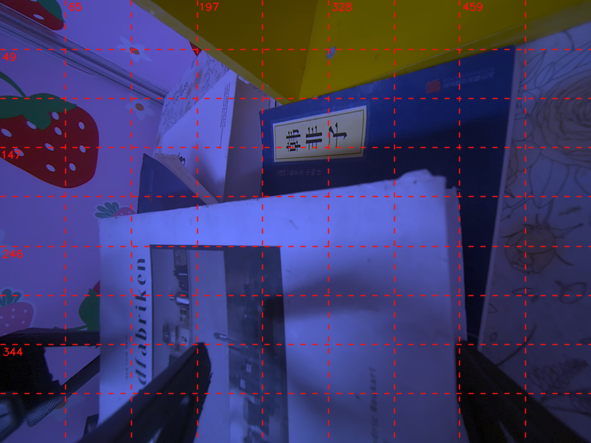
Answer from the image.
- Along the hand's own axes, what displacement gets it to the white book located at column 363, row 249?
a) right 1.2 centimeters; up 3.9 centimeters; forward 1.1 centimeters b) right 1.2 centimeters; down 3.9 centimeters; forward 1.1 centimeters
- a
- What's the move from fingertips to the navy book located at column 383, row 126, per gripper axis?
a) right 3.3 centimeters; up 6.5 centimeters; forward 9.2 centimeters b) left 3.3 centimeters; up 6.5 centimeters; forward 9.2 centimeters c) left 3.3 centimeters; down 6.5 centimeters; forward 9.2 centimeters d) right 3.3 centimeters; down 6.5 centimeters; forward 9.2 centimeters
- a
